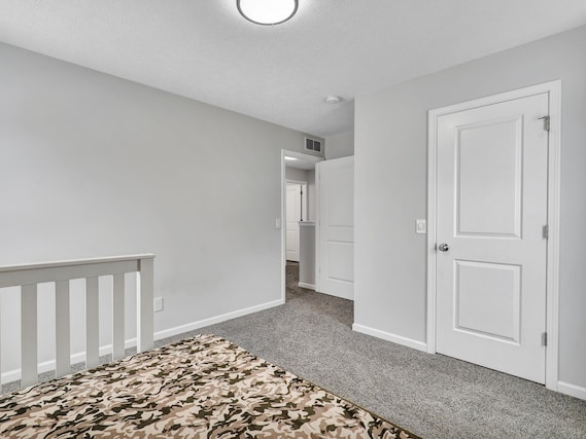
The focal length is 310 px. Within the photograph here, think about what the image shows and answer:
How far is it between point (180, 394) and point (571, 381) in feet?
7.71

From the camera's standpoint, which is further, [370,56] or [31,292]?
[370,56]

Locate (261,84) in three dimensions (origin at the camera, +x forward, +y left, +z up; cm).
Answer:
(277, 29, 120)

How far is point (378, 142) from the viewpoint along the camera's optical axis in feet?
9.64

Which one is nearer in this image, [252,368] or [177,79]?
[252,368]

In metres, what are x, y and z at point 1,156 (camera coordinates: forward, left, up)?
(2.02, 1.96, 0.42)

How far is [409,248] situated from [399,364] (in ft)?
3.08

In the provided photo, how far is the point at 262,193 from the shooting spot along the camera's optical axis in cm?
376

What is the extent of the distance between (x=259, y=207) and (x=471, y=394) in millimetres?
2604

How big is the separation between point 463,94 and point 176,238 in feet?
8.92

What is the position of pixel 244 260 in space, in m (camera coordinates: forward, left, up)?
(3.60, 0.56, -0.47)

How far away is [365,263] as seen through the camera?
305cm

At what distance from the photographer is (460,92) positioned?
2466mm

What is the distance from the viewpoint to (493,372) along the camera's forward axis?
230cm

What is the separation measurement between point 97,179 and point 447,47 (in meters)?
2.78

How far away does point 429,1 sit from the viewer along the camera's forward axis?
5.72 feet

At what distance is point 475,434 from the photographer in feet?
5.47

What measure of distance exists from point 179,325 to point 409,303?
213 centimetres

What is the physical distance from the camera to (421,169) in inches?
105

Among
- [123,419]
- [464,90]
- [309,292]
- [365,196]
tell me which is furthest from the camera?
[309,292]

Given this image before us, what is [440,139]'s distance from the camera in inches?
101

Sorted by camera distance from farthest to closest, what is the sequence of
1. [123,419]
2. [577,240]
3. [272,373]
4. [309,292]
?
[309,292]
[577,240]
[272,373]
[123,419]

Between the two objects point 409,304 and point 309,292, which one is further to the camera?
point 309,292
